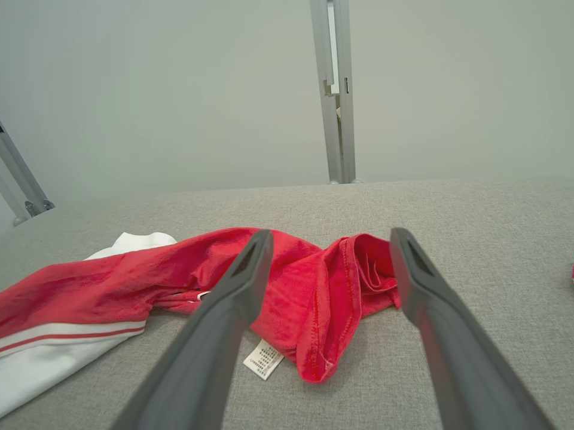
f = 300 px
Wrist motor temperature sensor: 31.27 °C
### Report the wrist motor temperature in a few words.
31.27 °C

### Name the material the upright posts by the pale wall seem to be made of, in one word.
Metal

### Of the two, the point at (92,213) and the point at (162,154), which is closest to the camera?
the point at (92,213)

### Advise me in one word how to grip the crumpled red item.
Gently

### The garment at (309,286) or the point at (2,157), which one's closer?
the garment at (309,286)

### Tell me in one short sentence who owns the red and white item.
I can't tell who owns it from a photo.

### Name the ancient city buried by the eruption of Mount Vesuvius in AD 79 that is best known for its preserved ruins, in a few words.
Pompeii

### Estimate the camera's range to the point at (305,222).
around 0.402 m

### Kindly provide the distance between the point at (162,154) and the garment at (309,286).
around 0.769 m

